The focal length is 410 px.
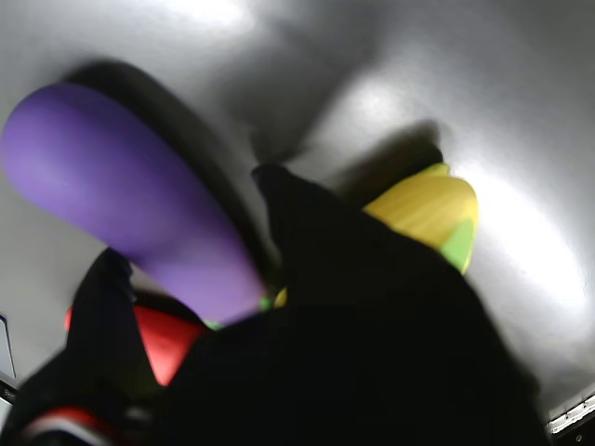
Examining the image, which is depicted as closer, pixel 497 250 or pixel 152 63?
pixel 152 63

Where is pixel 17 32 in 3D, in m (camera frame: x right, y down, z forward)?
(-0.092, -0.066, 0.094)

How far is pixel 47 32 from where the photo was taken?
9.5 cm

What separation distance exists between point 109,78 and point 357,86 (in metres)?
0.076

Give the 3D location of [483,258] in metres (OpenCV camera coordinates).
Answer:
(0.082, 0.014, 0.152)

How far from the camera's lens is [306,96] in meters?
0.111

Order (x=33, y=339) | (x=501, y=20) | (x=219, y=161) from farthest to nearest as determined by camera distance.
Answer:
(x=33, y=339), (x=219, y=161), (x=501, y=20)

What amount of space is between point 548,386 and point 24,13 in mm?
403

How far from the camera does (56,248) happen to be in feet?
0.530

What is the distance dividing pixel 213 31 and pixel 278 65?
0.021 metres

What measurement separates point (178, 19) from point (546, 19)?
10.9 cm

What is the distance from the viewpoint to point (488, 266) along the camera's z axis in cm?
15.5

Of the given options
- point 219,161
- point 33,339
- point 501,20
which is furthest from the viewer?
point 33,339

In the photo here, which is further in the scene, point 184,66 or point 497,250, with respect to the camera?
point 497,250

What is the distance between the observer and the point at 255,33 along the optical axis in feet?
0.325

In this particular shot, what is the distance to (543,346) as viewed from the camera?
8.05 inches

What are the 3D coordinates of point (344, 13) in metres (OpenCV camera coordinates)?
(0.015, -0.057, 0.094)

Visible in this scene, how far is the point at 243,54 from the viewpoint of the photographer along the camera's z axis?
10.3cm

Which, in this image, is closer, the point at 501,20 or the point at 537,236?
the point at 501,20

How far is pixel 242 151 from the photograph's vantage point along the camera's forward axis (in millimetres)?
125

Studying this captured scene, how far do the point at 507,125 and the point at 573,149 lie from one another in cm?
3.4

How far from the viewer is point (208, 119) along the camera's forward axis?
0.386ft
